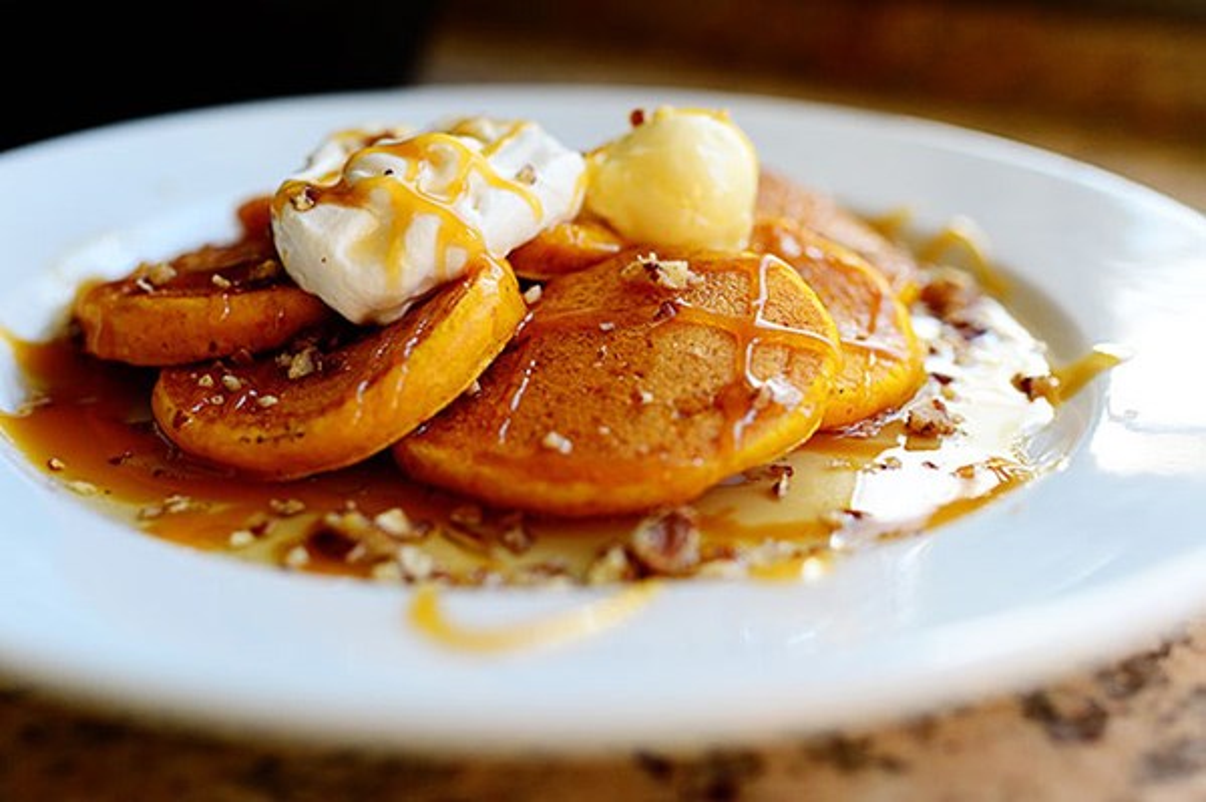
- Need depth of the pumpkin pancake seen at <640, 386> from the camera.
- Roughly 38.5 centimeters from the viewpoint.
